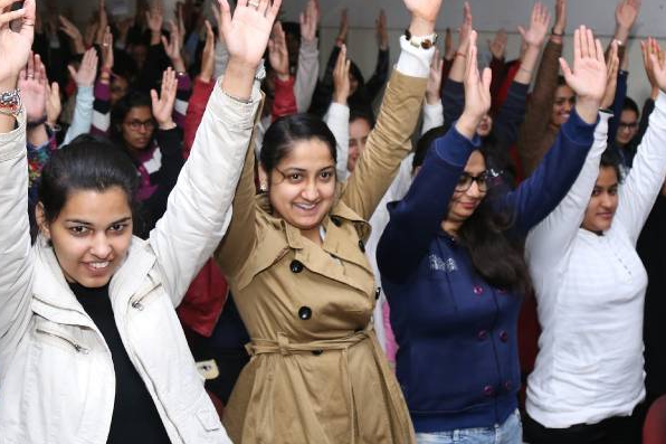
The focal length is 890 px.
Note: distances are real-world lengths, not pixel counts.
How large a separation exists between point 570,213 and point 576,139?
26cm

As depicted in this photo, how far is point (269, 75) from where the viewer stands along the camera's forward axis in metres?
4.67

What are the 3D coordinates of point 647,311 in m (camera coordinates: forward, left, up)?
(2.96, -1.04, -0.29)

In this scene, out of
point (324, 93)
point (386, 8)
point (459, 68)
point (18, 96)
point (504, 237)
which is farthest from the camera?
point (386, 8)

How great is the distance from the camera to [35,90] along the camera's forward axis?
8.66ft

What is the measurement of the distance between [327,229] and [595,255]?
87 centimetres

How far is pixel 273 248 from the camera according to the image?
205cm

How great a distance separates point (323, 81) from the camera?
24.1 ft

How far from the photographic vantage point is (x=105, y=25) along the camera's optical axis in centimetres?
543

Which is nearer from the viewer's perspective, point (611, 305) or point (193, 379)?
point (193, 379)

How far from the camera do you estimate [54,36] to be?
736 cm

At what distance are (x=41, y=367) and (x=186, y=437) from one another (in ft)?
0.95

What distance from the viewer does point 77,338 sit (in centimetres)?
165

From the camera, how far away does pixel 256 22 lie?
5.86 feet

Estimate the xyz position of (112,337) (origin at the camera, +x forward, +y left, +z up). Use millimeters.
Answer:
(1696, 410, -212)

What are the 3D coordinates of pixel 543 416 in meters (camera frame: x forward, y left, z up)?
(2.57, -0.60, -0.55)

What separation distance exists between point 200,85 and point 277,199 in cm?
106

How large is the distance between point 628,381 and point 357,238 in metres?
0.96

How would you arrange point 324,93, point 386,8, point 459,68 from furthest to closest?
point 386,8
point 324,93
point 459,68

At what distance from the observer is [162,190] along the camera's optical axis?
2.99 m

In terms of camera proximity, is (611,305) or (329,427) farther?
(611,305)

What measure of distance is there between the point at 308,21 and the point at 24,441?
393cm

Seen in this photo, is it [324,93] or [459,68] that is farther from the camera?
[324,93]
